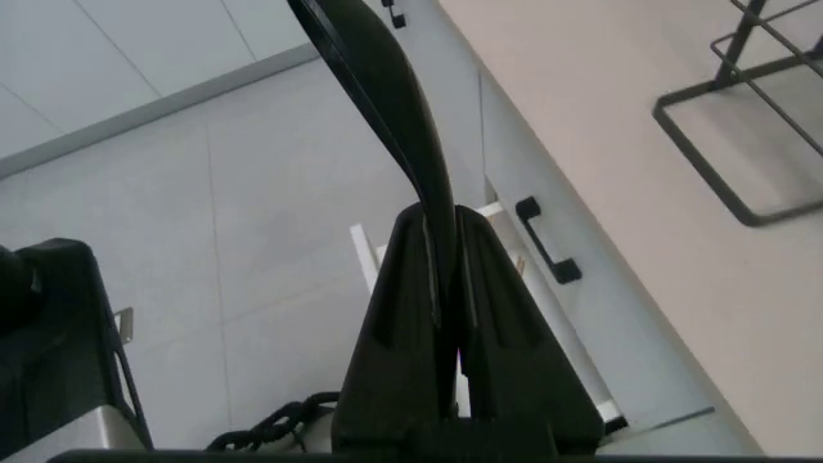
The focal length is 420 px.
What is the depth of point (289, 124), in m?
1.611
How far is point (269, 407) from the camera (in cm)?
109.8
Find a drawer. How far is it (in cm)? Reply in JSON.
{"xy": [659, 394], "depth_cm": 33.7}
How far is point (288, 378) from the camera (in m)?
1.122
